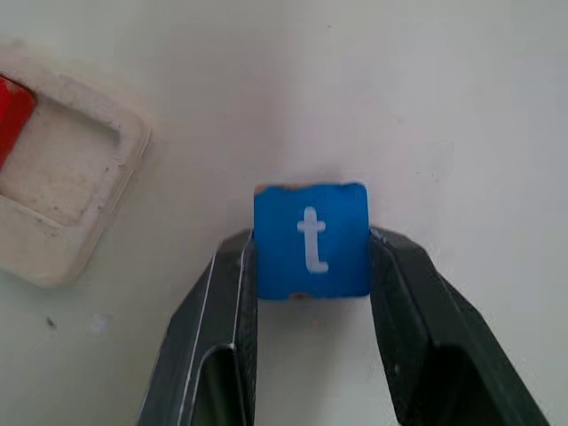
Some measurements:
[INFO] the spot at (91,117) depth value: 10.6 centimetres.
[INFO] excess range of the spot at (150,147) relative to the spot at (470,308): 4.4 centimetres.
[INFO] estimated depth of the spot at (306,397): 9.8 centimetres.
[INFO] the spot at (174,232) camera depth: 10.6 centimetres.
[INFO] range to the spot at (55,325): 10.3 centimetres.
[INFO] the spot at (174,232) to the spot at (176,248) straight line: 0.5 centimetres.
